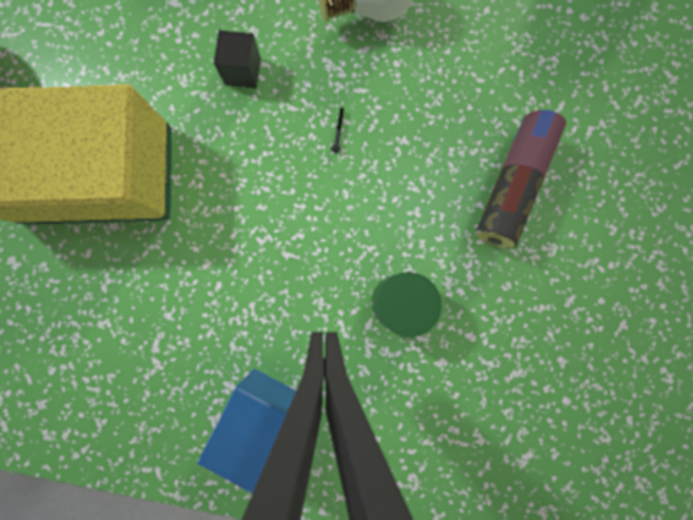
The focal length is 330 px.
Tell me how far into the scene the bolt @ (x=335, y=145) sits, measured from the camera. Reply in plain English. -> The depth of the bolt @ (x=335, y=145) is 0.184 m.
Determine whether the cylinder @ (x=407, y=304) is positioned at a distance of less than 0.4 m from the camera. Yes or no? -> yes
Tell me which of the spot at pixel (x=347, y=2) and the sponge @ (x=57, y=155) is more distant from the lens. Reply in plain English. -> In terms of distance to the camera, between the spot at pixel (x=347, y=2) and the sponge @ (x=57, y=155) the larger belongs to the spot at pixel (x=347, y=2).
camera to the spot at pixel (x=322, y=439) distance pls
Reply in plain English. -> The distance between the lens and the spot at pixel (x=322, y=439) is 0.174 m.
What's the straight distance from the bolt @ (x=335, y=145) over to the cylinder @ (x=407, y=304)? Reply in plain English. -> The vector from the bolt @ (x=335, y=145) to the cylinder @ (x=407, y=304) has a length of 0.095 m.
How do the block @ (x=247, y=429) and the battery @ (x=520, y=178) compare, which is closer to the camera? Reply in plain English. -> Of the block @ (x=247, y=429) and the battery @ (x=520, y=178), the shallower in depth is the block.
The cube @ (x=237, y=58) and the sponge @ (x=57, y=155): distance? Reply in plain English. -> A string stretched from the cube @ (x=237, y=58) to the sponge @ (x=57, y=155) would measure 0.098 m.
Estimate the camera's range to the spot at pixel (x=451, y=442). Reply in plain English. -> Relative to the camera, the spot at pixel (x=451, y=442) sits at a depth of 0.177 m.
